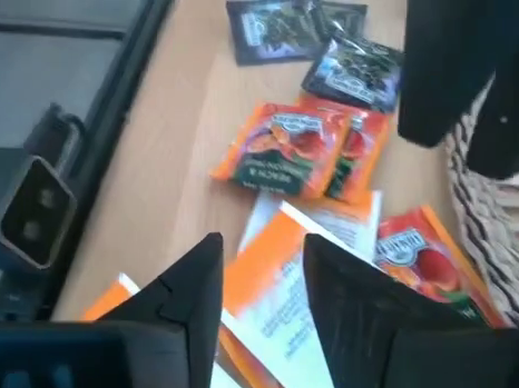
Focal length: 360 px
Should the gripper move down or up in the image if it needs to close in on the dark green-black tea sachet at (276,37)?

Up.

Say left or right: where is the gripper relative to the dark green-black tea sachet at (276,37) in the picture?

Left.

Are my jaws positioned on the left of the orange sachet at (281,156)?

Yes.

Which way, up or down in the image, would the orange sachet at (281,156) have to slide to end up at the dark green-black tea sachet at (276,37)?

Up.

